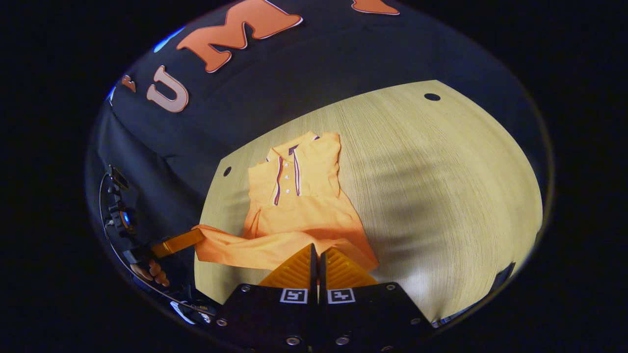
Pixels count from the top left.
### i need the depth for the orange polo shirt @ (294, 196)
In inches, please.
12.6 in.

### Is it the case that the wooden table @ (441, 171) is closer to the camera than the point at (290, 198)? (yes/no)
Yes.

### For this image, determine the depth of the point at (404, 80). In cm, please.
38.5 cm.

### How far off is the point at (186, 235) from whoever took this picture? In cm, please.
17.8 cm.

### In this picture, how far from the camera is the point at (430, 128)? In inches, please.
10.4 in.

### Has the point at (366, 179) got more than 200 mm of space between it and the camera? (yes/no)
Yes.

